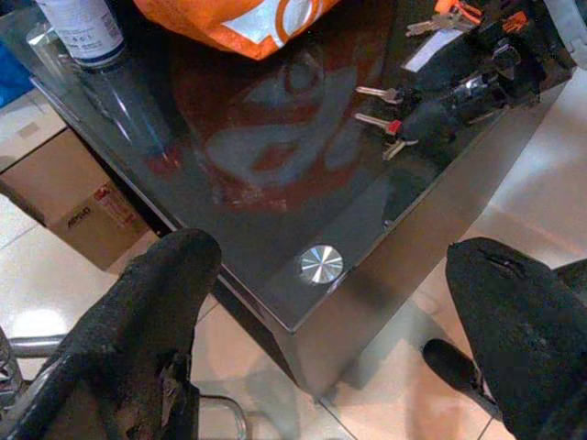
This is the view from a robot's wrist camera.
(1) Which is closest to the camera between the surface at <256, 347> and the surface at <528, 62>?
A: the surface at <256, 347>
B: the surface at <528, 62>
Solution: B
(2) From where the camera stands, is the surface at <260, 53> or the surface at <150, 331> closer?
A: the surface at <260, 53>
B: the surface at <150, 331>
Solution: B
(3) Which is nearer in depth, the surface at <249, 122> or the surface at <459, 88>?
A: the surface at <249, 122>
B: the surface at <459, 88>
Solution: B
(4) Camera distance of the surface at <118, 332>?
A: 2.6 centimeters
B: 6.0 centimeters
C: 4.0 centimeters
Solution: B
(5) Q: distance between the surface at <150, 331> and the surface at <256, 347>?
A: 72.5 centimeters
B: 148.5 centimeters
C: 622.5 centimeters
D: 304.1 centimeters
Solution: A
